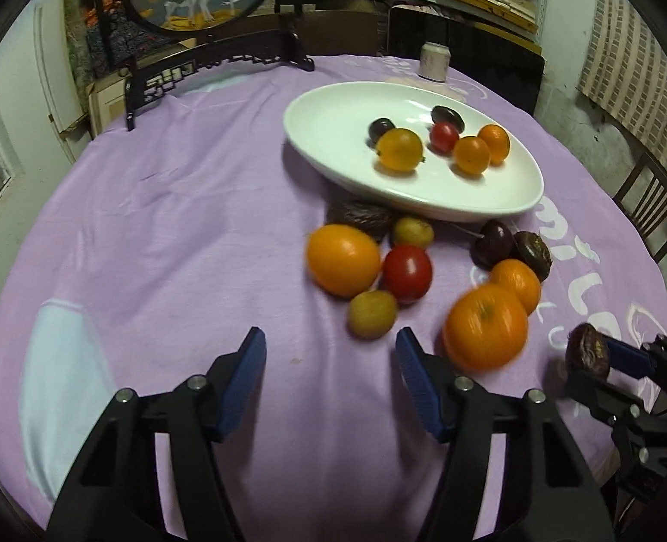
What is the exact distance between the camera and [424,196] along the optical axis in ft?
0.619

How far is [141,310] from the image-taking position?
5.04 inches

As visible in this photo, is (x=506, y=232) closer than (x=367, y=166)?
Yes

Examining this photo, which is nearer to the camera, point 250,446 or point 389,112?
point 250,446

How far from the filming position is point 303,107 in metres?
0.227

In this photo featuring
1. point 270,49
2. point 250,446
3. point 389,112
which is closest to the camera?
point 250,446

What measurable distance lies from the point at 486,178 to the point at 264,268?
0.701 feet

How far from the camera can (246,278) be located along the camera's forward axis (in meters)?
0.148

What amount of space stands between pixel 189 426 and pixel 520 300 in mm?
161

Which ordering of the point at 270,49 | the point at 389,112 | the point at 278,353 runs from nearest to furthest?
the point at 278,353, the point at 389,112, the point at 270,49

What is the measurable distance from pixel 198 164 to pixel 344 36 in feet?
3.680

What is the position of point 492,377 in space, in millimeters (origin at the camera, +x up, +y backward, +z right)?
(-59, -119, 88)

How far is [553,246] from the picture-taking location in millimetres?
175

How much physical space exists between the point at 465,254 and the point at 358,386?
0.371 ft

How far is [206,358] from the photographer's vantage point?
4.73 inches

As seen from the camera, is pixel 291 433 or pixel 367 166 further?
pixel 367 166

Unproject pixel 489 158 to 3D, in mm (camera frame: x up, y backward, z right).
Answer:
(99, -192, 140)

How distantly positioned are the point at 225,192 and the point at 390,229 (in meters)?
0.129

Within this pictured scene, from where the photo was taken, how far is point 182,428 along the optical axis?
0.174 feet

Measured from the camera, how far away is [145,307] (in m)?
0.129

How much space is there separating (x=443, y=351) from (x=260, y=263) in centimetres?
11.5

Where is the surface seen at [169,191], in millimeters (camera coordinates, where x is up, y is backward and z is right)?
(68, -190, -141)

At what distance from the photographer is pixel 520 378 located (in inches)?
4.61
